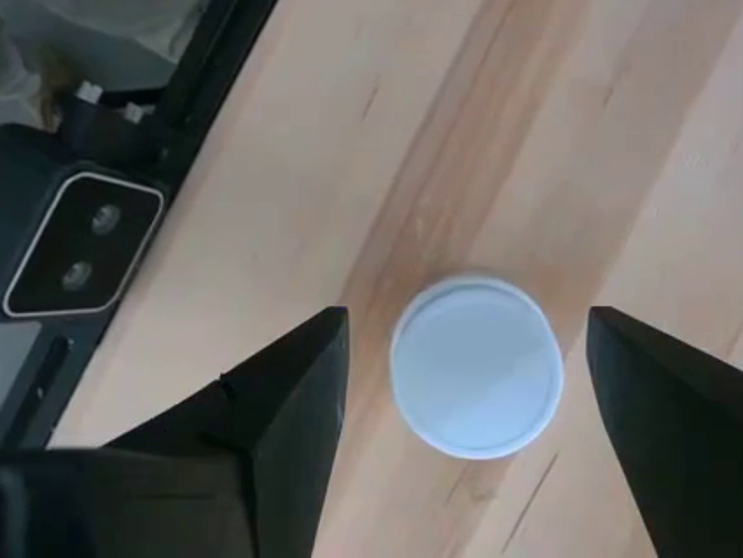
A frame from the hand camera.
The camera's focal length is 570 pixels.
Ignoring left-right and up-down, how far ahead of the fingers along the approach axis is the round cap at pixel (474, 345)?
0.7 centimetres
